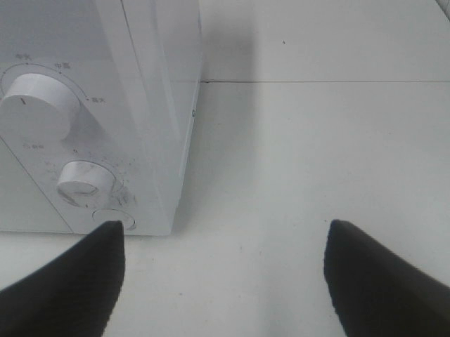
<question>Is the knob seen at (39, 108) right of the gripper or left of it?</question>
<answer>left</answer>
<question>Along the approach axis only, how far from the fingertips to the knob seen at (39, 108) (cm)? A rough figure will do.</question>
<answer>Something like 8 cm.</answer>
